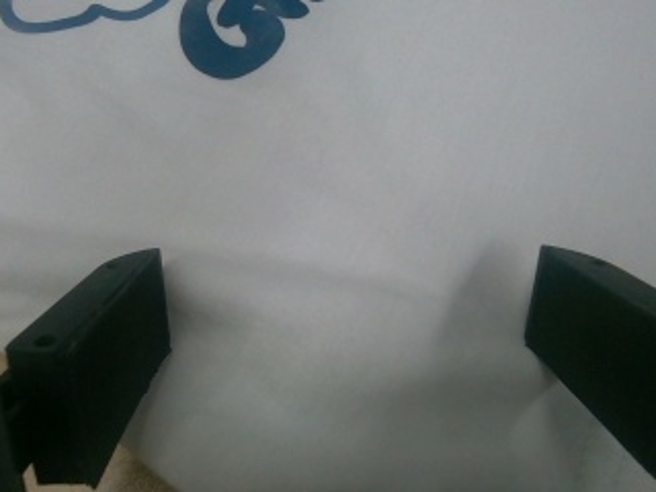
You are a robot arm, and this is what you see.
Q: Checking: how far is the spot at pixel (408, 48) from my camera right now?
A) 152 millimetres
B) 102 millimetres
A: A) 152 millimetres
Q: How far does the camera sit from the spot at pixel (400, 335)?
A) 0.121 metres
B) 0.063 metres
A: A) 0.121 metres
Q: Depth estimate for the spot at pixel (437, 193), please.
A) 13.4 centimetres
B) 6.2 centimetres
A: A) 13.4 centimetres
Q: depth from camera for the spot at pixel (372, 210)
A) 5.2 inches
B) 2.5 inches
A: A) 5.2 inches
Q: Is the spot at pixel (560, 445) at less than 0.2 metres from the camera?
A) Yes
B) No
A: A) Yes
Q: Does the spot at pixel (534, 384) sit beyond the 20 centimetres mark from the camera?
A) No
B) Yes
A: A) No
